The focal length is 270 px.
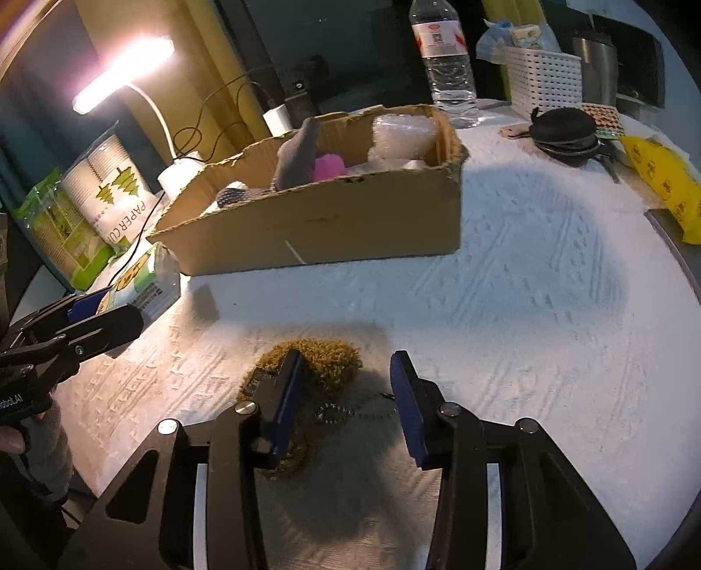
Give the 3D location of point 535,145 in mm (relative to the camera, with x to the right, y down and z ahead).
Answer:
(215, -159, 218)

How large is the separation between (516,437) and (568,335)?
81 millimetres

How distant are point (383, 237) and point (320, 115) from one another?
1.004ft

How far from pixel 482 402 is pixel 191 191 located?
1.047 ft

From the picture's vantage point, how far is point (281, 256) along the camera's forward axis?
0.194 m

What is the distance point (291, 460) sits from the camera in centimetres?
10.8

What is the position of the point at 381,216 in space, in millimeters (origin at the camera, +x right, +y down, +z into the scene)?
(20, -39, 146)

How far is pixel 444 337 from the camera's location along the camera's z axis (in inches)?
5.21

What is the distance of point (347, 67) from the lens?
1.861ft

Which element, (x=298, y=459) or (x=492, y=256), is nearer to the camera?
(x=298, y=459)

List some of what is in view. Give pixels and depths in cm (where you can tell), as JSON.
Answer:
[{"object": "black round case", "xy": [565, 131]}, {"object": "brown fuzzy pouch", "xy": [324, 355], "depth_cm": 12.2}]

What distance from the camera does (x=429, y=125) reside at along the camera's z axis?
0.167m

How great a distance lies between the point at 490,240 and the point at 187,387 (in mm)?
235

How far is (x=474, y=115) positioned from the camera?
10.86 inches

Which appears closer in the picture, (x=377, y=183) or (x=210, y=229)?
(x=377, y=183)

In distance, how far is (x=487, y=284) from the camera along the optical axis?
5.60 inches

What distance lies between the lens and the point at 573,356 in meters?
0.097

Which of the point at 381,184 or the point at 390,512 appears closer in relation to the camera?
the point at 390,512
